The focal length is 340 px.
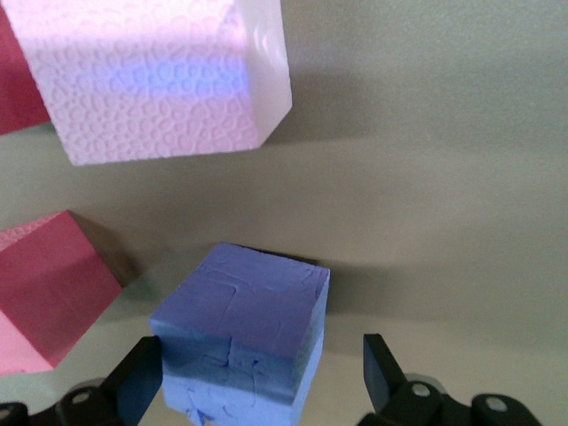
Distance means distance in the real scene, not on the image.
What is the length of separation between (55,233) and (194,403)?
114 mm

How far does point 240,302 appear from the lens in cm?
14.7

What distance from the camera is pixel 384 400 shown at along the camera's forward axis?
0.379ft

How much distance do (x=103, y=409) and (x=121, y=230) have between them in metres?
0.114

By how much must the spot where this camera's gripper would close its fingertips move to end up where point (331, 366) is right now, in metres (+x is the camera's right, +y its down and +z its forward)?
(0.040, 0.037, 0.053)

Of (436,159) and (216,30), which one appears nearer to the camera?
(216,30)

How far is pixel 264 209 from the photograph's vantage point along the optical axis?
0.171 m

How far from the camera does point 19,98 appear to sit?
118 mm

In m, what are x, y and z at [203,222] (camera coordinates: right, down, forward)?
(-0.043, 0.004, 0.180)

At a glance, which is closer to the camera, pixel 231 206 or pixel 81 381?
pixel 231 206

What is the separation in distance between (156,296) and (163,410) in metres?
0.122

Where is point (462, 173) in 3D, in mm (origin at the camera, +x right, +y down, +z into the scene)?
(77, -18, 148)

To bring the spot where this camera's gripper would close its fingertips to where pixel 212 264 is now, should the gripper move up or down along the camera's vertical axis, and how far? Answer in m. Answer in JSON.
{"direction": "up", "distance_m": 0.036}

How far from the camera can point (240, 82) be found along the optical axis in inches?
3.28

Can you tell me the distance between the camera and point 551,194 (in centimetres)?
14.6

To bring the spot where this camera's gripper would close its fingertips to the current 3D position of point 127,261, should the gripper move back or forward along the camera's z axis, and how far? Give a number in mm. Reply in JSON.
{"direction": "forward", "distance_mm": 38}

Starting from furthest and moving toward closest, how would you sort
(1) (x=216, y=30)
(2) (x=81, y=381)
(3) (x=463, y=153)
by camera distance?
1. (2) (x=81, y=381)
2. (3) (x=463, y=153)
3. (1) (x=216, y=30)

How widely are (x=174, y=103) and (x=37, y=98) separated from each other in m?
0.073

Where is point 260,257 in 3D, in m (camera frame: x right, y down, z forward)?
(-0.013, 0.022, 0.175)

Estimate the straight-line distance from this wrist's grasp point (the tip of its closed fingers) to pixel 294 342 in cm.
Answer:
3.7

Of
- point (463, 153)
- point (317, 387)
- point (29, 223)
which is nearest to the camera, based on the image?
point (463, 153)

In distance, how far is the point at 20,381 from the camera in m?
0.286

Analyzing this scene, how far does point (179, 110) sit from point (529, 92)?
0.129m

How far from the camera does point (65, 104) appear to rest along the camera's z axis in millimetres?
93

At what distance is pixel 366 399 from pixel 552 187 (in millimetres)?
169

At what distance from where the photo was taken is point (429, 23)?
0.124m
